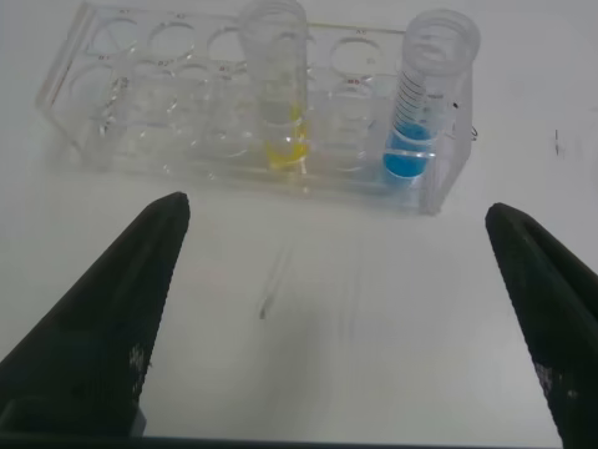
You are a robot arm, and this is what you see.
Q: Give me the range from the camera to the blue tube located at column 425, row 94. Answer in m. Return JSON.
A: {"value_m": 0.184}
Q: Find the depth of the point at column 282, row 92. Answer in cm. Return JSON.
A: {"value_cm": 20.7}
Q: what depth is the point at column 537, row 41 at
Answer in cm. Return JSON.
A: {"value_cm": 31.6}
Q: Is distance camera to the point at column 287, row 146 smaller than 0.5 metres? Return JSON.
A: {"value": true}
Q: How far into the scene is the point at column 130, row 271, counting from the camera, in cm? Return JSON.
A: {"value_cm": 8.7}
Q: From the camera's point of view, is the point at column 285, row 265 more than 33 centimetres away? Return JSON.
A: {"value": false}
